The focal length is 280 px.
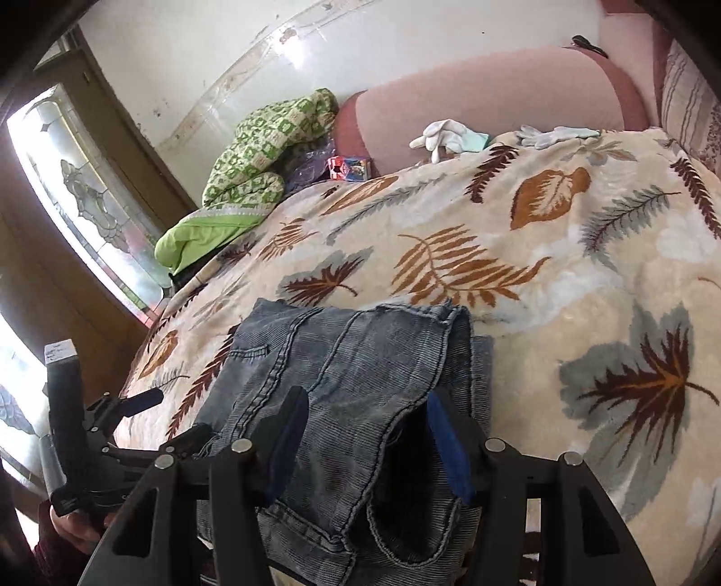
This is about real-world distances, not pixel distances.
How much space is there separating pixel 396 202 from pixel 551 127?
1.293 ft

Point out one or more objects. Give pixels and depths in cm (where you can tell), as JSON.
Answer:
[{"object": "pants", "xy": [361, 361], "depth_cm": 16.6}, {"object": "glass door", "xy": [90, 203]}]

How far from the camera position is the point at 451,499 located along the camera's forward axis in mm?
109

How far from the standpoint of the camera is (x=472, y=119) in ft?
1.415

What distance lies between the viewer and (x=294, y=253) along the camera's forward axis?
45.8 centimetres

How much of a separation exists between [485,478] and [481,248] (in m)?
0.244

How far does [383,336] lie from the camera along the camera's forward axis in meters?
0.169

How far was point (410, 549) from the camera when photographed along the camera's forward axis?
0.325ft

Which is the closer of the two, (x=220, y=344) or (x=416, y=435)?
(x=416, y=435)

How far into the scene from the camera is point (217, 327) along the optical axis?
39.6cm

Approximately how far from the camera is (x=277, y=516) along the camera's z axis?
0.127 m

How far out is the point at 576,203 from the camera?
0.217m

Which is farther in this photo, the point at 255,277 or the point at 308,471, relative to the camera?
the point at 255,277

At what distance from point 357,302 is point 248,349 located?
12.0 centimetres

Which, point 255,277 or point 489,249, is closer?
point 489,249

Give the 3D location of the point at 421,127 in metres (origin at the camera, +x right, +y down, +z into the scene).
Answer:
(0.118, -0.408, 0.483)

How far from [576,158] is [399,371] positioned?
0.431 meters

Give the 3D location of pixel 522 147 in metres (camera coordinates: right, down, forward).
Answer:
(0.290, -0.318, 0.382)
